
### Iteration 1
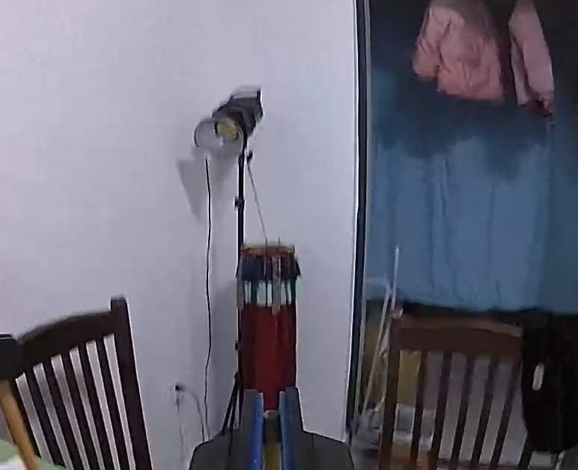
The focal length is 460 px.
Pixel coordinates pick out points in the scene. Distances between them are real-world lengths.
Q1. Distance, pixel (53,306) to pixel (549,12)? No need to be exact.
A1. About 2.8 meters.

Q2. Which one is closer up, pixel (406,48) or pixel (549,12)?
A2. Pixel (549,12).

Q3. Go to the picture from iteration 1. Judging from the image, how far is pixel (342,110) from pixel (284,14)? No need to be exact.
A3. About 0.5 meters.


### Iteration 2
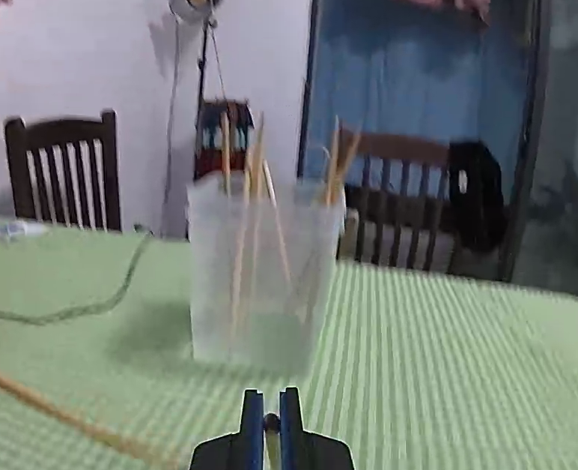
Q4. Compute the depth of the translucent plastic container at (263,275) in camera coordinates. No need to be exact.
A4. About 0.4 meters.

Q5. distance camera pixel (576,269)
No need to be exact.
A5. About 2.2 meters.

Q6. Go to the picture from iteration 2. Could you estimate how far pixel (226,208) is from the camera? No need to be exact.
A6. About 0.4 meters.

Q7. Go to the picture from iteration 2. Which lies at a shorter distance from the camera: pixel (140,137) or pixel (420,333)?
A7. Pixel (420,333).

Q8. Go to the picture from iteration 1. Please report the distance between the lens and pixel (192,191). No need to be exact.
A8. About 1.8 meters.

